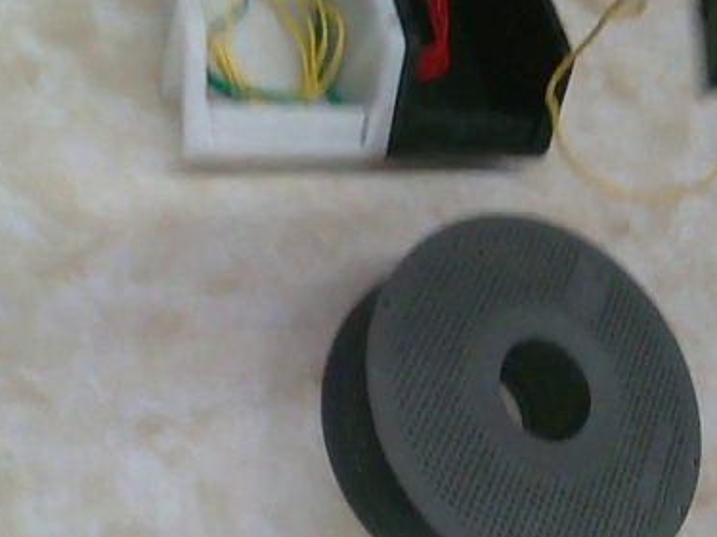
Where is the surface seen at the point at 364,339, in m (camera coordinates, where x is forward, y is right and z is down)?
(0.374, 0.003, 0.036)

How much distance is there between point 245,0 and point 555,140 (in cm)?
23.9

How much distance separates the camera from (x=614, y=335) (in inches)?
16.28

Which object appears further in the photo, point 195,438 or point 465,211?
point 465,211

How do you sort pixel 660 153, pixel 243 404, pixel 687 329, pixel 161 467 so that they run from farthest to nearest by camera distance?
pixel 660 153 > pixel 687 329 > pixel 243 404 > pixel 161 467

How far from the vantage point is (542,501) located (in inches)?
13.90

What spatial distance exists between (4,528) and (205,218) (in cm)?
19.0

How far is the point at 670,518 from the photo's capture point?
1.238 feet

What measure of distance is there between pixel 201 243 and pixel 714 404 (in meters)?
0.36

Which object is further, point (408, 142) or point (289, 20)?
point (289, 20)

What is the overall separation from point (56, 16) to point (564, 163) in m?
0.35

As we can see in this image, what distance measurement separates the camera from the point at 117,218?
403 millimetres

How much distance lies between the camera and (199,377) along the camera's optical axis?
15.13 inches

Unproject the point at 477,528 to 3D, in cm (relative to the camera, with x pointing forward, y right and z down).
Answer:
(33.4, 5.4, 11.8)

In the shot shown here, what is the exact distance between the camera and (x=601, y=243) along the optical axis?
1.754 feet

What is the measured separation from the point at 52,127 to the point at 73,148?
16 mm

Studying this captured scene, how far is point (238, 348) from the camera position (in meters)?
0.40

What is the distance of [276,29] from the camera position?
49.3 centimetres

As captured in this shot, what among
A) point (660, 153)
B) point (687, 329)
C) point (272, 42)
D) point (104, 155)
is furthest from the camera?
point (660, 153)

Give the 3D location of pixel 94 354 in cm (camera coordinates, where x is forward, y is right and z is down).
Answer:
(36.9, -13.1, 4.3)

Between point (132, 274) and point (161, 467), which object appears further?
point (132, 274)

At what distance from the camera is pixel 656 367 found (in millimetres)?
416

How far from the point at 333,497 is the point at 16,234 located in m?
0.21
